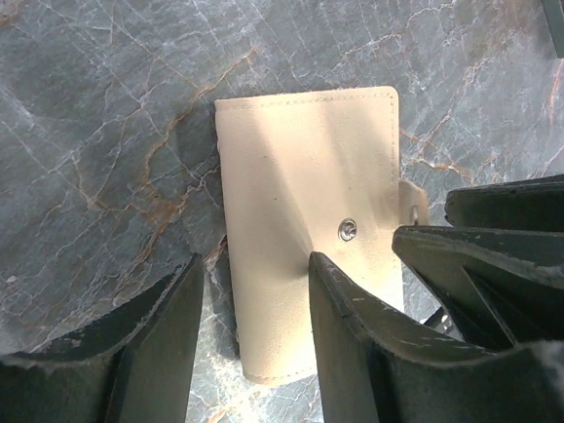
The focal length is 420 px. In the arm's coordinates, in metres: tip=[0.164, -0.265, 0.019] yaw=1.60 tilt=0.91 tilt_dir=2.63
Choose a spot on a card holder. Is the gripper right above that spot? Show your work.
Card holder: at (306, 170)
Spot straight below the gripper: (252, 263)
Gap right in the image ≈ 0.018 m
Gap up in the image ≈ 0.032 m
Image right, in the arm's axes = (cos(yaw), sin(yaw)) = (cos(1.60), sin(1.60)) = (-0.029, 1.000)
Image up, in the arm's axes = (-sin(yaw), cos(yaw)) = (-1.000, -0.029)
Move = gap right * image right + gap up * image up = 0.018 * (-0.029, 1.000) + 0.032 * (-1.000, -0.029) = (-0.033, 0.017) m
New position = tip + move = (0.164, -0.265) + (-0.033, 0.017) = (0.131, -0.248) m
Length of the move = sqrt((-0.033)^2 + 0.017^2) = 0.037 m
Lined up (within 0.02 m)? 0.037 >= 0.02, so no
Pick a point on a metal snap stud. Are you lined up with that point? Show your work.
Metal snap stud: at (346, 229)
Spot straight below the gripper: (252, 263)
Gap right in the image ≈ 0.036 m
Gap up in the image ≈ 0.010 m
Image right, in the arm's axes = (cos(yaw), sin(yaw)) = (cos(1.60), sin(1.60)) = (-0.029, 1.000)
Image up, in the arm's axes = (-sin(yaw), cos(yaw)) = (-1.000, -0.029)
Move = gap right * image right + gap up * image up = 0.036 * (-0.029, 1.000) + 0.010 * (-1.000, -0.029) = (-0.011, 0.036) m
New position = tip + move = (0.164, -0.265) + (-0.011, 0.036) = (0.153, -0.229) m
Length of the move = sqrt((-0.011)^2 + 0.036^2) = 0.038 m
Lined up (within 0.02 m)? 0.038 >= 0.02, so no
